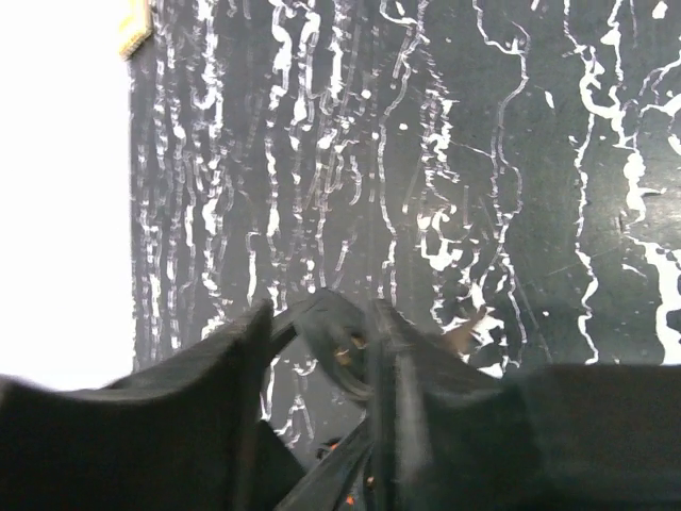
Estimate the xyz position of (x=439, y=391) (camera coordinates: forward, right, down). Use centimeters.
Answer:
(6.4, 1.5, 2.0)

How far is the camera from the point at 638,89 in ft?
0.691

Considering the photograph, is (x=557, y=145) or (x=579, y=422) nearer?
(x=579, y=422)

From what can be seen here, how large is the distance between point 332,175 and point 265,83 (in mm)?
141

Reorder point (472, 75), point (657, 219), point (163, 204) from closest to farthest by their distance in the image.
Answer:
1. point (657, 219)
2. point (472, 75)
3. point (163, 204)

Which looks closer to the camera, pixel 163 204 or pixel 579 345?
pixel 579 345

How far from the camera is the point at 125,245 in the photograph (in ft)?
2.279

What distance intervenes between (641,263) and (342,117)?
0.240 m

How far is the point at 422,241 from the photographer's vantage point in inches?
11.83

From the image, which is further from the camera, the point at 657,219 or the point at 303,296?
the point at 303,296

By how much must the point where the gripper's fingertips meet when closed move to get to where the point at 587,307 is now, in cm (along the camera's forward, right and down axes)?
(7.9, 14.4, 0.9)

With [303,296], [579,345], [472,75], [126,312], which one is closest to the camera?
[579,345]

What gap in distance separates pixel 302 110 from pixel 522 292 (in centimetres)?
25.2

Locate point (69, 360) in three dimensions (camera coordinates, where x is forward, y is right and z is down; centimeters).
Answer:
(64.6, -42.4, 15.7)

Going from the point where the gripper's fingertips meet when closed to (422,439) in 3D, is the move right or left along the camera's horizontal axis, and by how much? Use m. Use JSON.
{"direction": "right", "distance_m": 0.020}

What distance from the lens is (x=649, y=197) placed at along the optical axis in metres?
0.209

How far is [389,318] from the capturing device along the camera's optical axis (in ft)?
0.384

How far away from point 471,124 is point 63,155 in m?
0.621

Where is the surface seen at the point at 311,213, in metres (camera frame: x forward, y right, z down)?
(0.381, -0.027, -0.042)

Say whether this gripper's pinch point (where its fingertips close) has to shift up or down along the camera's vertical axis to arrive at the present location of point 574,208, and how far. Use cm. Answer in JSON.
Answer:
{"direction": "up", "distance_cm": 4.5}

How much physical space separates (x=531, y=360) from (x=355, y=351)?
13.6cm

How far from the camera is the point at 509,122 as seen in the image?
0.256 metres

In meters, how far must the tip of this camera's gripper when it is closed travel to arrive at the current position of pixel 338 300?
0.034

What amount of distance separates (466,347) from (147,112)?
580 millimetres

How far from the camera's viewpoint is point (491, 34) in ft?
0.862

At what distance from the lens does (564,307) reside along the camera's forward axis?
23.7 centimetres

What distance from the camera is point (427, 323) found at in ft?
0.984
